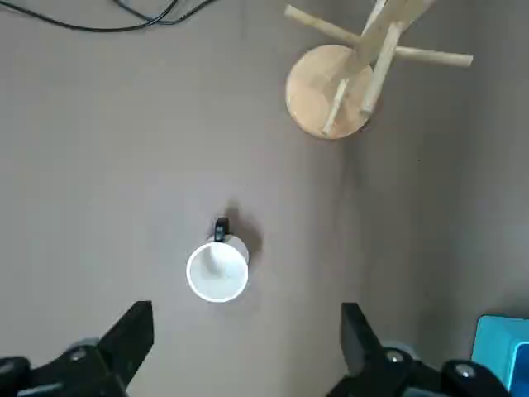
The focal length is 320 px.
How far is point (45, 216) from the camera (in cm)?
57.7
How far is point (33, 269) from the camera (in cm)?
59.1
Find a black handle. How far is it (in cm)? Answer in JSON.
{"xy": [223, 223], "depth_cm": 52.6}
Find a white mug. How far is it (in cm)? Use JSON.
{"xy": [217, 265], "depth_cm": 58.4}
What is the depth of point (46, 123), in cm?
55.5
